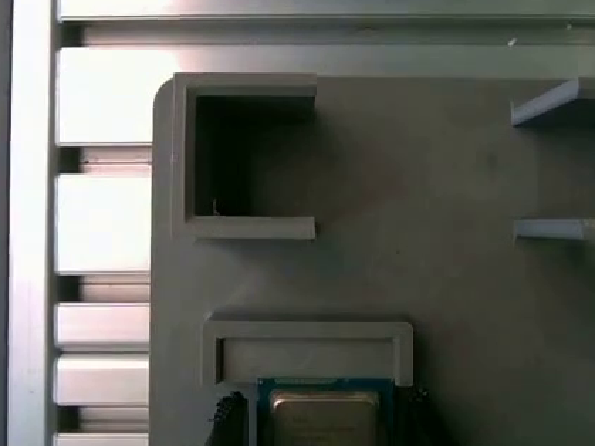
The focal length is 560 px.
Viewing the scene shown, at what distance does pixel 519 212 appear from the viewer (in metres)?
0.169

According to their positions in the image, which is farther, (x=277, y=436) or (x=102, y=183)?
(x=102, y=183)

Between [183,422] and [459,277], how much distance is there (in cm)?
9.3

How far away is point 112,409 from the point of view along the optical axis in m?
0.177

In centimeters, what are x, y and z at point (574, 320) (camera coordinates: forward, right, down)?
(16.9, 8.3, 2.9)

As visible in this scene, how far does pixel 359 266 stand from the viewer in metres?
0.169

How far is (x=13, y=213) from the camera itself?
0.176 metres

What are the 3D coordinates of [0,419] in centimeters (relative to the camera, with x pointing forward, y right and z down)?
(17.8, -9.4, 6.2)

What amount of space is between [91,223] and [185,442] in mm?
72

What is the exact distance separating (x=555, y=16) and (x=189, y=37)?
0.118m

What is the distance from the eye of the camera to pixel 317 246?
0.554ft

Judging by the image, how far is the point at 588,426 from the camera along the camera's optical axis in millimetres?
170

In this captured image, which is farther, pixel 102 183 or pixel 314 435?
pixel 102 183

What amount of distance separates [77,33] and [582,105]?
15.2 centimetres

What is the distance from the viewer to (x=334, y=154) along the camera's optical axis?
0.169 metres

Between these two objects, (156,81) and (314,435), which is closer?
(314,435)

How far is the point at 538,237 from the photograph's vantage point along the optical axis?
16.9 cm

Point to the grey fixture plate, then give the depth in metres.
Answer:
(509, 314), 0.169 metres
